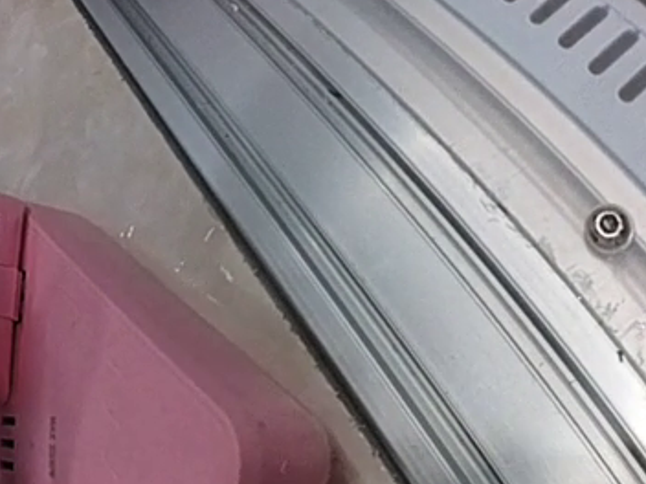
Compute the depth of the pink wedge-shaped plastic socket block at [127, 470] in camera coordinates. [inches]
5.1
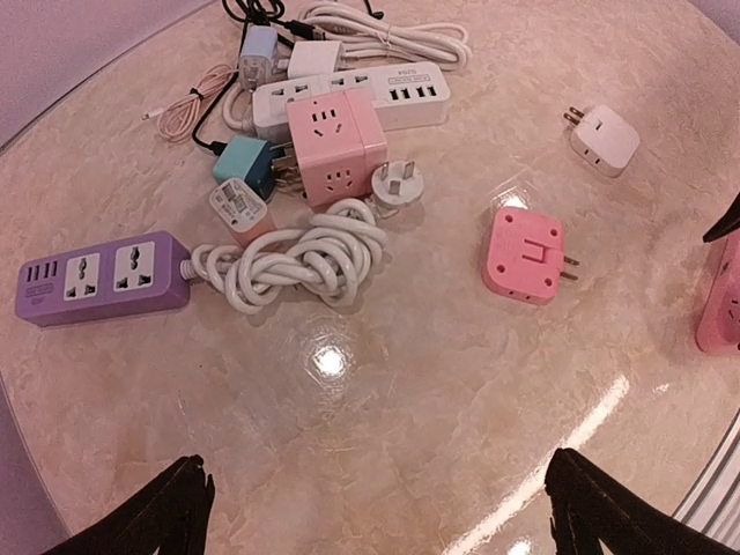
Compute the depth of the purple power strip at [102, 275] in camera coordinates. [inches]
9.8
